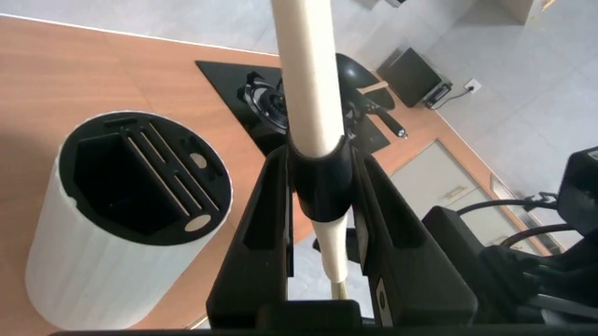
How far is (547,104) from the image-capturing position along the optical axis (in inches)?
62.80

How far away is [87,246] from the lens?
0.197 meters

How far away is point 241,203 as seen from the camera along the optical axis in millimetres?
549

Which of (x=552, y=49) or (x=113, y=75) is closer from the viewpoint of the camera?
(x=113, y=75)

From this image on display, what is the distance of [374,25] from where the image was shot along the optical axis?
1281 mm

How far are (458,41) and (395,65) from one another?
0.518 m

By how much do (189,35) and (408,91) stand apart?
45.69 inches

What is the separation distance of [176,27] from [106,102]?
1.166 feet

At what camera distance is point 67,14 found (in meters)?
0.566

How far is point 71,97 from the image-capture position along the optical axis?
0.469m

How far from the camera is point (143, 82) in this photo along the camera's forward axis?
60.2 cm

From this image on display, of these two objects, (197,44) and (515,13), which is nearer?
(197,44)

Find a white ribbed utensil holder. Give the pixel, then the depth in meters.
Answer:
(93, 252), 0.199 meters

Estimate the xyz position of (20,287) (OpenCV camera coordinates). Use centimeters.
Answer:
(-27.9, 11.8, 29.7)

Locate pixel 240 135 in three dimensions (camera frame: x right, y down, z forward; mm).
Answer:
(-130, -79, 691)

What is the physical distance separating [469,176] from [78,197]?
171.3cm

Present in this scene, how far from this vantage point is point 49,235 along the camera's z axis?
0.711ft

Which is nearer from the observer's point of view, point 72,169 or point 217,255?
point 72,169
